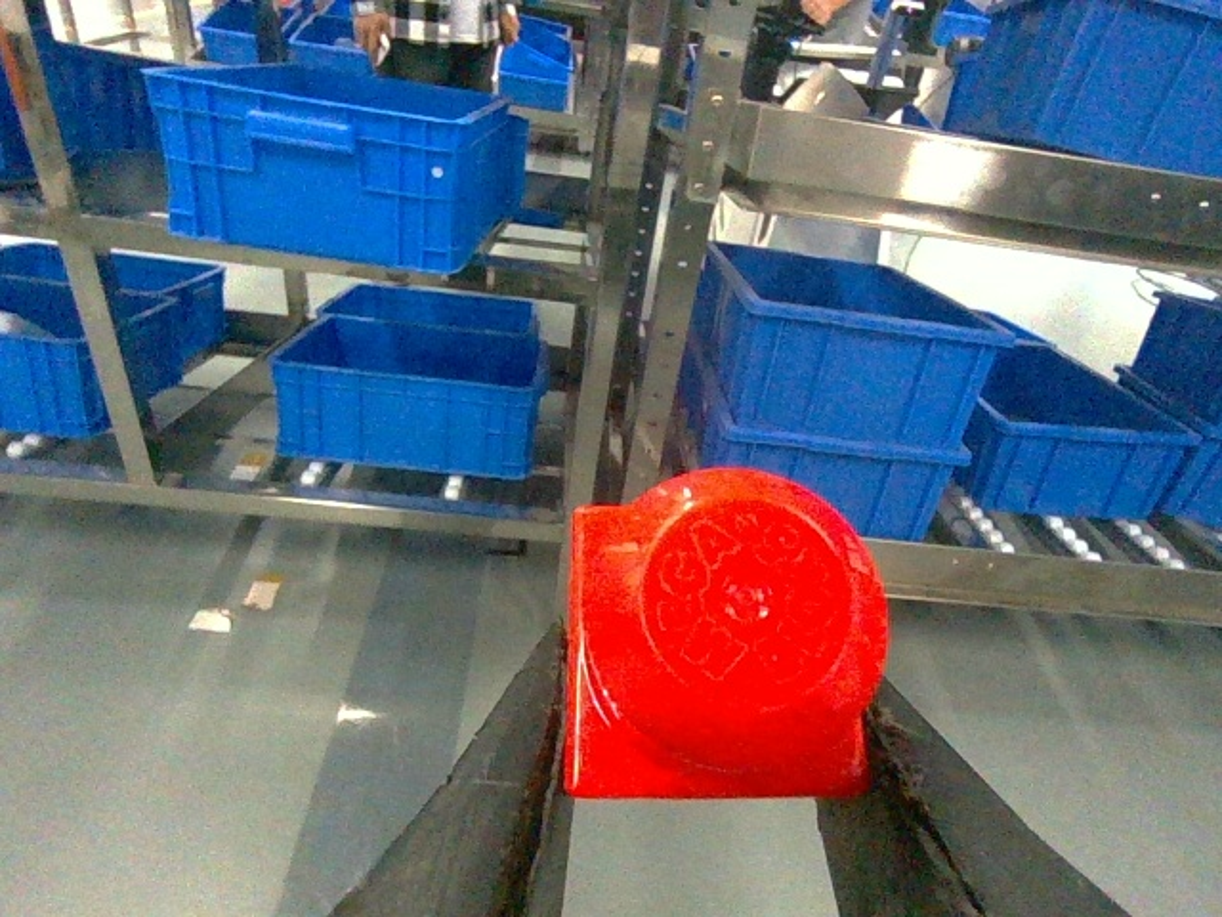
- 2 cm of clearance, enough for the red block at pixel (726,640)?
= no
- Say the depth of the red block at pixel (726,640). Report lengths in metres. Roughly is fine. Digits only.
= 0.07
